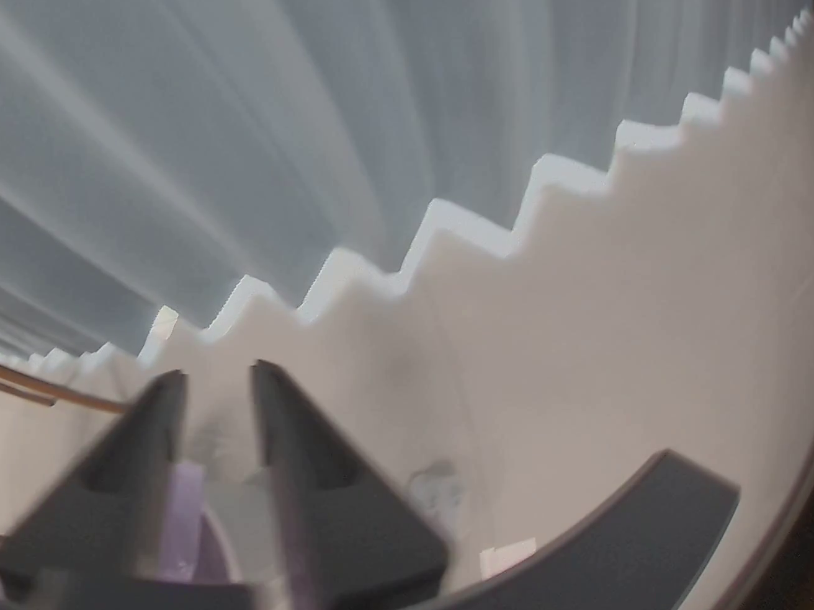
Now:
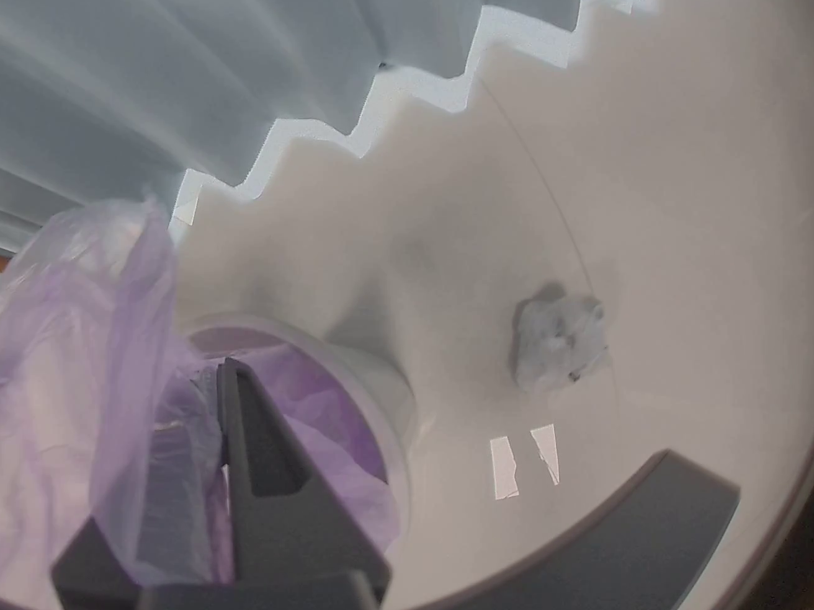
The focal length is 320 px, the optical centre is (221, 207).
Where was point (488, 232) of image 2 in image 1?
[396, 409]
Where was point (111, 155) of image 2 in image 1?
[102, 290]
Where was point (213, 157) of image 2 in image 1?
[185, 309]
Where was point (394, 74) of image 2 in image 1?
[345, 256]
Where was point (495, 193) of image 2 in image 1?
[407, 376]
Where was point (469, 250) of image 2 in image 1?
[378, 421]
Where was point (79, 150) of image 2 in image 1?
[75, 285]
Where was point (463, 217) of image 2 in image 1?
[377, 393]
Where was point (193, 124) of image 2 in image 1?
[169, 286]
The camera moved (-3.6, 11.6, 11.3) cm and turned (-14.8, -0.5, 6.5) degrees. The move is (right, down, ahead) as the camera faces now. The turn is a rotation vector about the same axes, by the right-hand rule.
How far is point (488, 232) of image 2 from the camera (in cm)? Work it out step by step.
Same point in image 1: (396, 409)
Lens distortion: too large to triangulate
Depth ≈ 29.3 cm
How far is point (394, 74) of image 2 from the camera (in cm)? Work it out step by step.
Same point in image 1: (345, 256)
Lens distortion: too large to triangulate
Depth ≈ 42.9 cm
